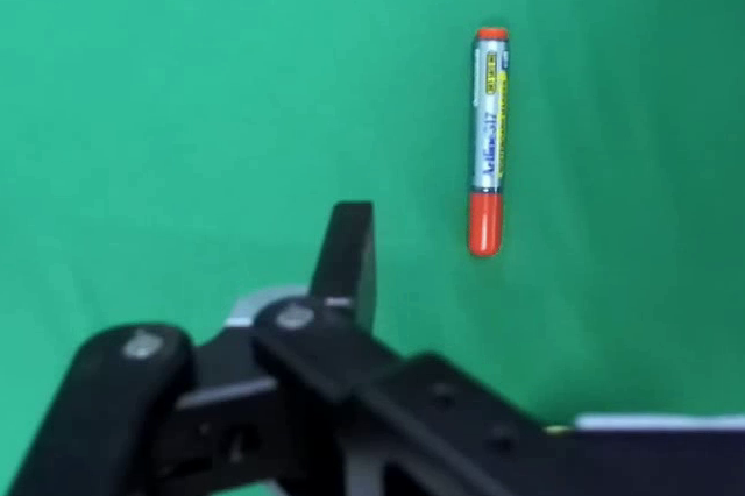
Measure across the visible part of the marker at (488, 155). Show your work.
True size ≈ 12.8 cm
Opposite edges: (485, 255), (492, 28)
Apparent size = √((492 - 485)² + (255 - 28)²) = 227 px
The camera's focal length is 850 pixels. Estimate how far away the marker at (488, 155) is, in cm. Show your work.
Distance from the camera = focal length · true size / apparent size = 850 · 12.8 / 227 = 47.9 cm
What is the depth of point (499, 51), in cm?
47.3
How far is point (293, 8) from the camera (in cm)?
47.8
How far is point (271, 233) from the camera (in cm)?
48.4
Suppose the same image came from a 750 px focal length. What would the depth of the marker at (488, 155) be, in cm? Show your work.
Distance from the camera = focal length · true size / apparent size = 750 · 12.8 / 227 = 42.3 cm
